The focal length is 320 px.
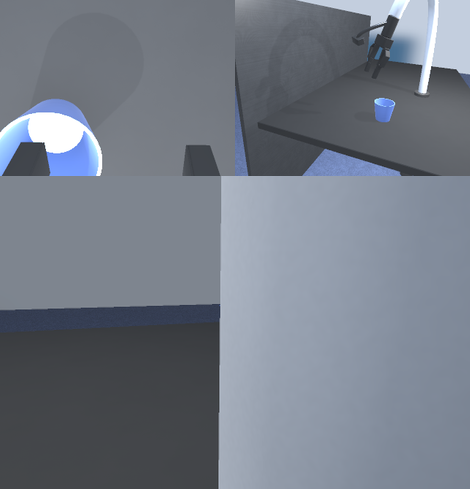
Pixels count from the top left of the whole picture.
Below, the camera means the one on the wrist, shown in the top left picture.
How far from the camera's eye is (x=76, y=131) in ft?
1.104

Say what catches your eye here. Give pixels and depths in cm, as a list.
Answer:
- cup (62, 150): 34.1 cm

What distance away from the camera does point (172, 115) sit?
0.346 m

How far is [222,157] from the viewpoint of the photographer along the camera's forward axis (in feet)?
1.199

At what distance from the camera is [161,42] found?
1.066 ft

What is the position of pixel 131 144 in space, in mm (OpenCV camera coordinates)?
(16, 62, 351)

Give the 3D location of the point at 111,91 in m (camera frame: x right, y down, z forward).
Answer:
(-0.006, 0.004, 0.333)

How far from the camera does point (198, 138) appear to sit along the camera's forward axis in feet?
1.169

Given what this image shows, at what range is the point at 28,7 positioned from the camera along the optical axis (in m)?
0.306

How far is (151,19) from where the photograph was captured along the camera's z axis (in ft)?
1.044

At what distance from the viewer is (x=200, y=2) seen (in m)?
0.318
